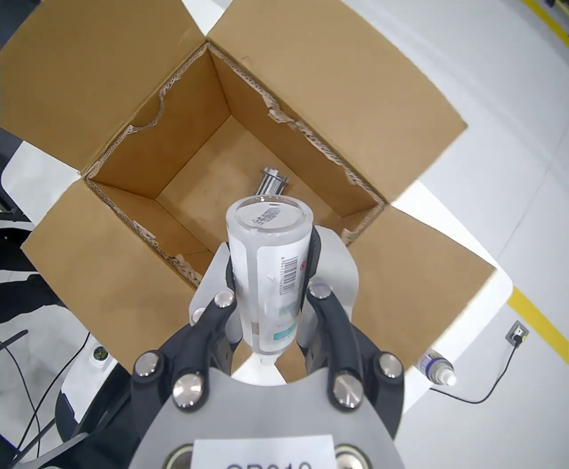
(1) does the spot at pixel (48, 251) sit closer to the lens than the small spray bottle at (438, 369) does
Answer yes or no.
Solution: yes
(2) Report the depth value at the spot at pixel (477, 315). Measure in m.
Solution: 0.413m
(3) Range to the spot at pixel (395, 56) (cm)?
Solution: 22.3cm
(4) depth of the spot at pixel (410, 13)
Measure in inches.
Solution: 38.1in
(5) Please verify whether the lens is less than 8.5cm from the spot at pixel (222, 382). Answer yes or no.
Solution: yes
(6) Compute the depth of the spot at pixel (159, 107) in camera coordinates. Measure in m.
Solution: 0.273m
